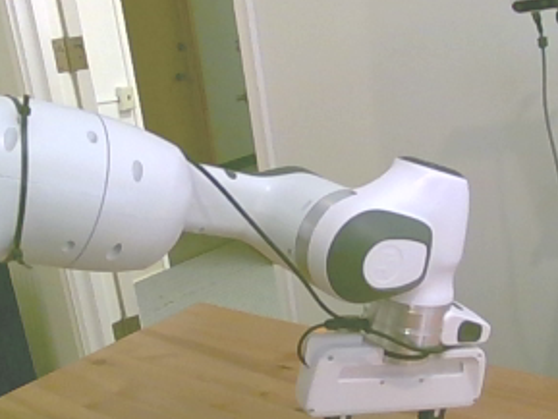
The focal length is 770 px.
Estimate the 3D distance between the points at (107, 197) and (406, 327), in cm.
33.6
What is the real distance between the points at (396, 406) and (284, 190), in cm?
24.5
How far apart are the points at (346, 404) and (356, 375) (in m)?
0.03
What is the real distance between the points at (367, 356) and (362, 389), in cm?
3.5
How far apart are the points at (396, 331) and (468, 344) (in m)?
0.09
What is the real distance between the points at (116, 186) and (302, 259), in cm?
21.8
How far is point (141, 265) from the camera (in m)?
0.54
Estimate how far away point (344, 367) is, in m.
0.73
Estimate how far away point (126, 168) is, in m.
0.49
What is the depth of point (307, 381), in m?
0.73
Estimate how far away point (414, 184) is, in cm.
68.0
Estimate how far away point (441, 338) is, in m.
0.73
